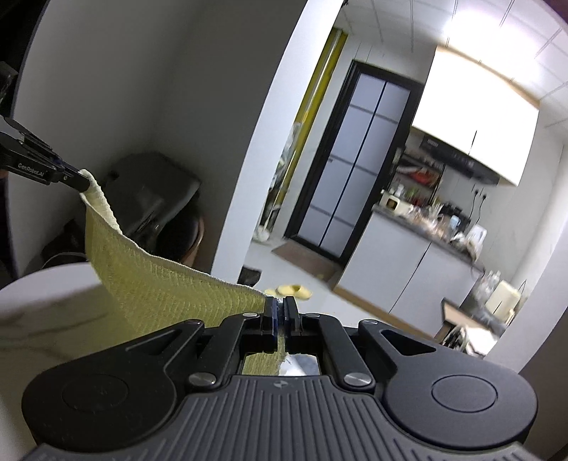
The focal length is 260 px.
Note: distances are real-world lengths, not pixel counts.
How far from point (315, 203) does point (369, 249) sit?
86.0 cm

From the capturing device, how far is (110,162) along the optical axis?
31.89 inches

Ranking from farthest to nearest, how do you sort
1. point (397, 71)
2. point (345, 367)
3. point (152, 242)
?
point (397, 71)
point (152, 242)
point (345, 367)

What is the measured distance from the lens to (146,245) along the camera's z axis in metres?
0.720

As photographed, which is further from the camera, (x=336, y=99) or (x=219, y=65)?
(x=336, y=99)

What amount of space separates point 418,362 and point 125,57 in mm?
1053

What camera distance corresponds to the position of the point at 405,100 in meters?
1.970

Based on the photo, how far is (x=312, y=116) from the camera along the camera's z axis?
230.7 centimetres

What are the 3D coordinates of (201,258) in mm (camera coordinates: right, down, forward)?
(-298, 69, 947)

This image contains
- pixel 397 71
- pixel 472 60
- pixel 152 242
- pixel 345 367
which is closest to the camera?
pixel 345 367

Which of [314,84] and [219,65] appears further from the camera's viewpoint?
[314,84]

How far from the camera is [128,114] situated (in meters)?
0.777

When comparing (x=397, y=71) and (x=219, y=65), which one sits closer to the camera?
(x=219, y=65)

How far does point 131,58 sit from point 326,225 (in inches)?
86.92

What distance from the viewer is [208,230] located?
90.8cm

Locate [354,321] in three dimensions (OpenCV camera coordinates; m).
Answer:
(0.536, 0.604, 1.831)

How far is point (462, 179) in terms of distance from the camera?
6.108 feet

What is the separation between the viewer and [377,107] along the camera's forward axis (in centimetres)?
210.7

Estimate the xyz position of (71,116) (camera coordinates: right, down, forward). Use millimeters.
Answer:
(-687, -403, 580)

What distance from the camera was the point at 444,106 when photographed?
1491mm

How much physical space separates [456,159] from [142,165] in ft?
6.544

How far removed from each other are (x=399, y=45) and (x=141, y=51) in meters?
2.197

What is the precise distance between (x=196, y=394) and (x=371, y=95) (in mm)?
2619
